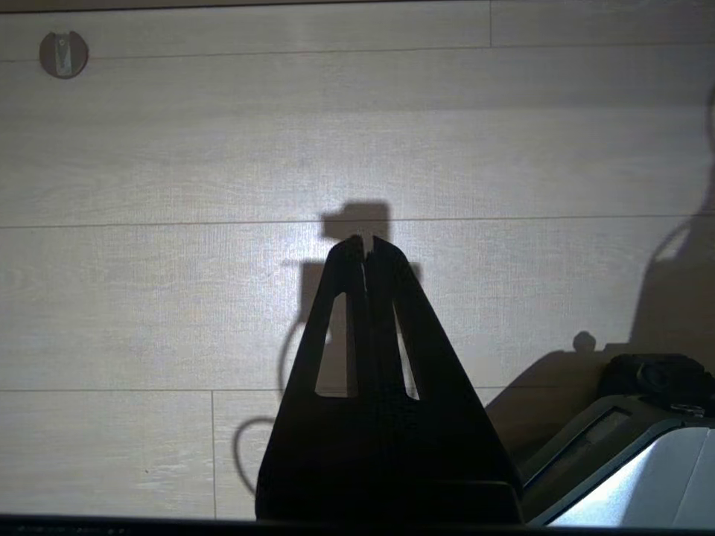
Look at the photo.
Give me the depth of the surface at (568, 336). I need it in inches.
23in
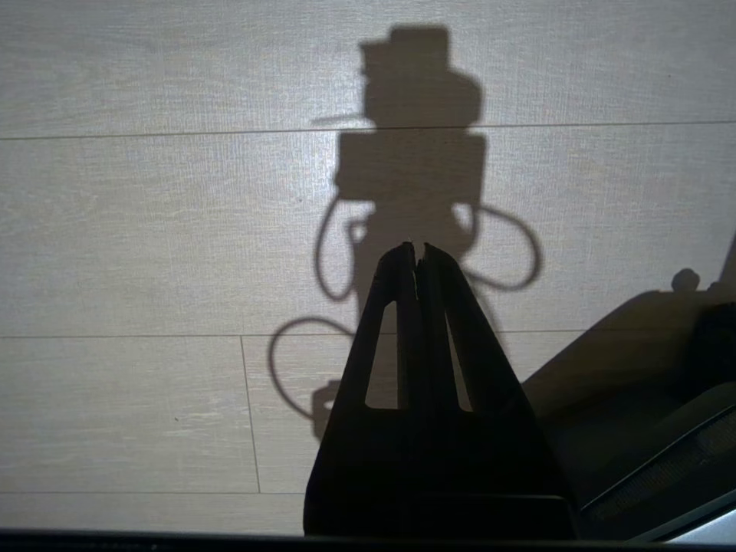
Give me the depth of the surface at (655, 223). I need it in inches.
18in
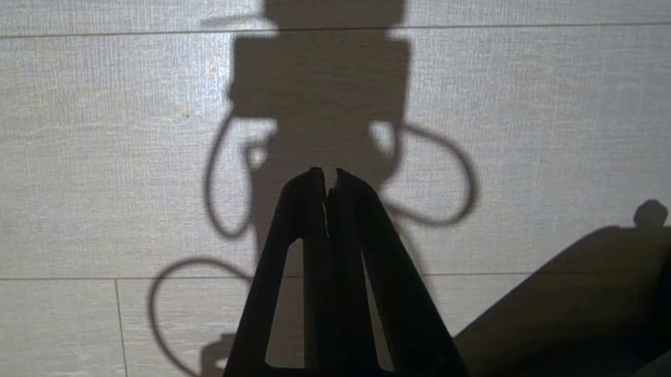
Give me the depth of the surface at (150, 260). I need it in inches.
19in
